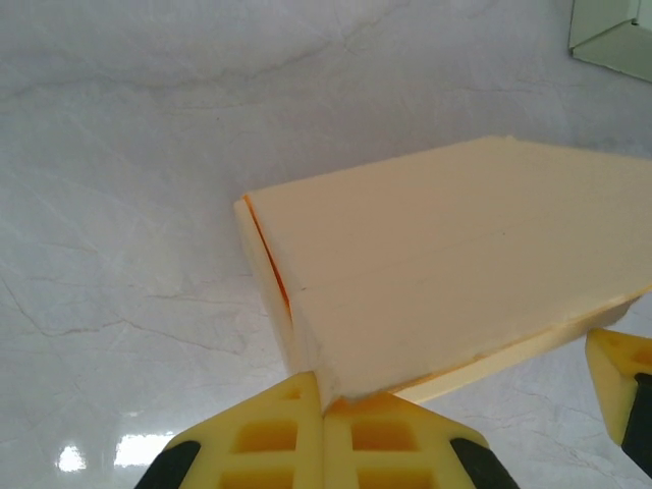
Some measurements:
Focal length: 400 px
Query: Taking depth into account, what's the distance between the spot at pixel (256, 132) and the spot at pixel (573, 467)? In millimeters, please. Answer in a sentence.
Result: In the real scene, the spot at pixel (256, 132) and the spot at pixel (573, 467) are separated by 308mm, point to point.
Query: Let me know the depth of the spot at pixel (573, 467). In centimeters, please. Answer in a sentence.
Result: The spot at pixel (573, 467) lies at roughly 27.7cm from the camera.
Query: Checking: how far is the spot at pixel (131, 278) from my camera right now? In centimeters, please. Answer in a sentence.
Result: The estimated depth of the spot at pixel (131, 278) from the camera is 19.9cm.
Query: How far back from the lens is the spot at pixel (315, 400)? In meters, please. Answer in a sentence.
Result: Measured from the camera, the spot at pixel (315, 400) is 0.077m away.
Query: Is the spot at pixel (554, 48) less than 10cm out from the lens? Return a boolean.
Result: False
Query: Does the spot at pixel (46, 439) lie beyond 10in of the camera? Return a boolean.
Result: False
